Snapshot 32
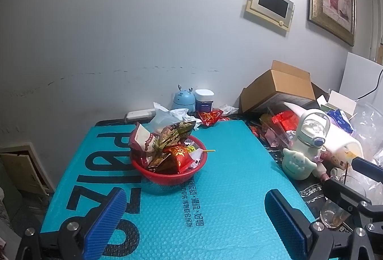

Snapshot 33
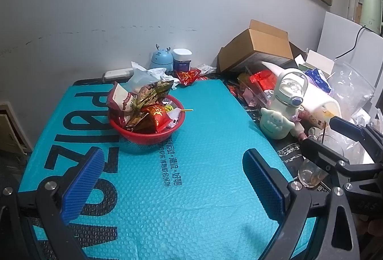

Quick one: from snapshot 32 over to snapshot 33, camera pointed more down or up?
down
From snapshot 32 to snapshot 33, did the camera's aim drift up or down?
down
